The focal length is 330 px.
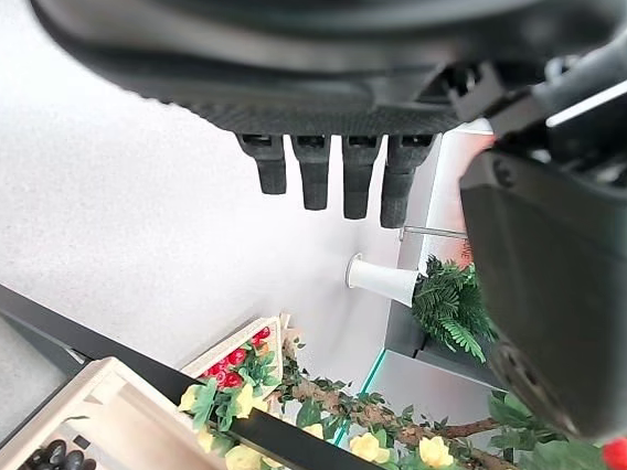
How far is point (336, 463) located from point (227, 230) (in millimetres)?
835

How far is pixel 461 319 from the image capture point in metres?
1.594

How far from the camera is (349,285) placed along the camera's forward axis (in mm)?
2062

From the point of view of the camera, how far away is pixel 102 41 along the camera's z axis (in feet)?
0.168

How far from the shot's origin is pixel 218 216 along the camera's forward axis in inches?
39.94

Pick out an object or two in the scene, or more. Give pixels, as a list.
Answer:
- white vase [386, 278]

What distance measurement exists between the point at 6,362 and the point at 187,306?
1.340 ft

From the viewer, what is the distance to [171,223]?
34.66 inches

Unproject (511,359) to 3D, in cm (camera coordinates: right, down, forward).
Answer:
(5.4, 3.4, 8.7)

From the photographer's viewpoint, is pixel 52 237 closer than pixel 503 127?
No

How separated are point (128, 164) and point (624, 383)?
853 millimetres

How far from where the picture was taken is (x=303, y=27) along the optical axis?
0.159 ft

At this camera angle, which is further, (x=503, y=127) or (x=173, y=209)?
(x=173, y=209)

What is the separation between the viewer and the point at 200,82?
0.058 m

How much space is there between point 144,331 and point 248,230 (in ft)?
1.456

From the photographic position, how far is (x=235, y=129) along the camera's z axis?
3.47 inches

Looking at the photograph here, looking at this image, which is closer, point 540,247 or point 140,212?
point 540,247

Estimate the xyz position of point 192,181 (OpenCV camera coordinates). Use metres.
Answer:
(-0.321, -0.145, 0.911)
